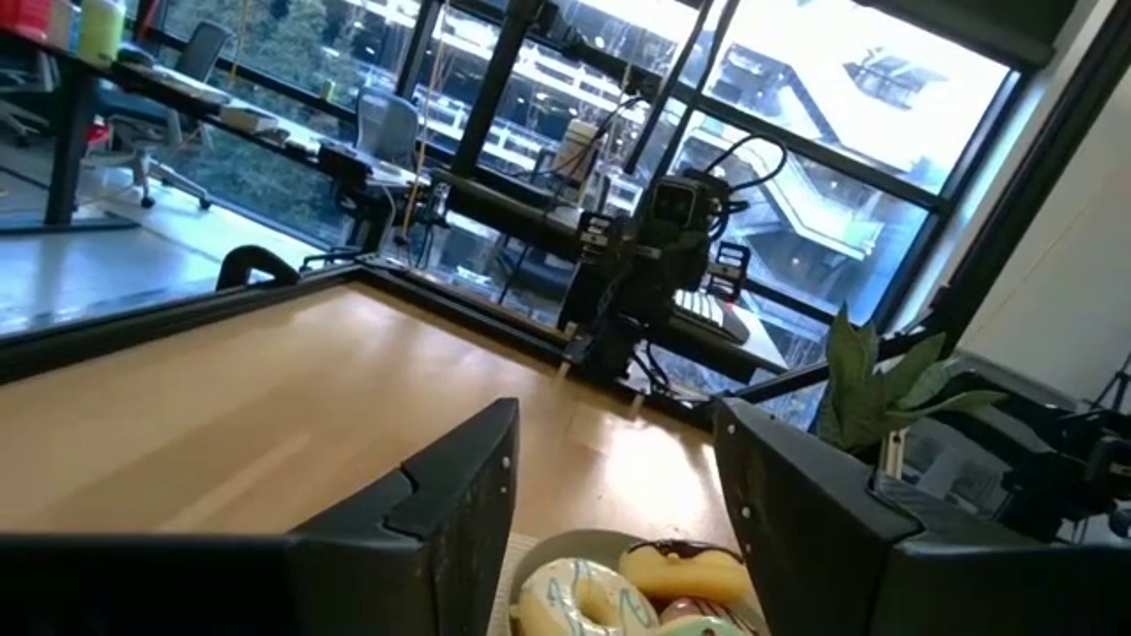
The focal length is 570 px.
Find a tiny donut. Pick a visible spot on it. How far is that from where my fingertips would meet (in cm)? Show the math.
Where the fingertips would meet: pixel (623, 422), depth ≈ 11.0 cm
Tiny donut: pixel (578, 599), depth ≈ 31.8 cm
Forward = object depth - fingertip depth = 31.8 - 11.0 = 20.8 cm
Right of the fingertips ≈ -0.6 cm
Down from the fingertips ≈ 13.6 cm
Total distance = √(forward² + right² + down²) = √(20.8² + (-0.6)² + 13.6²) = 24.9 cm
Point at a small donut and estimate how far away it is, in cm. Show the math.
Location: (677, 567)
Edges: (684, 595), (688, 540)
Size in the image = √((688 - 684)² + (595 - 540)²) = 55 px
True size ≈ 3.2 cm
Depth = focal length × true size / size in the image = 570 × 3.2 / 55 = 33.2 cm
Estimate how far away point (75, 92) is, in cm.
186.3
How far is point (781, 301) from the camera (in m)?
2.877
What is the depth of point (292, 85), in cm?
276.5
